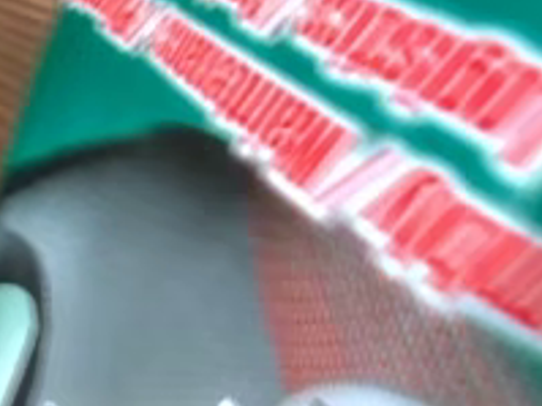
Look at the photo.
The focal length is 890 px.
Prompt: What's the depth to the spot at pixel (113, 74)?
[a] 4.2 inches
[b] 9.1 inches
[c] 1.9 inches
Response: a

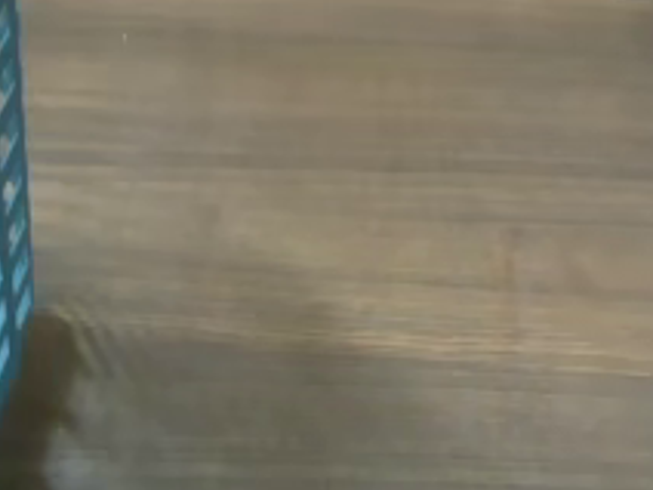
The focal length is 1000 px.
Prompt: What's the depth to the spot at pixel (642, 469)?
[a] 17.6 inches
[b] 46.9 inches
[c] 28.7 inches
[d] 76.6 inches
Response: a

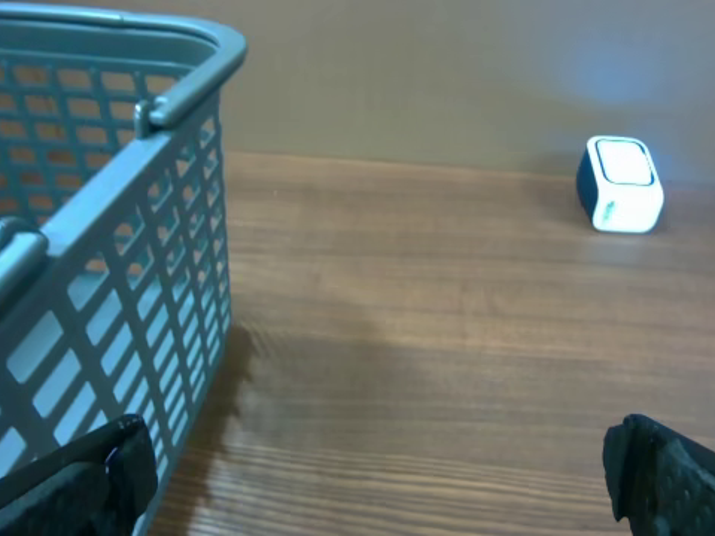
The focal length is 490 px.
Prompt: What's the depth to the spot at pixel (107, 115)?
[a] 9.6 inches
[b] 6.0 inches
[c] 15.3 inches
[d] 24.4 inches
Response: c

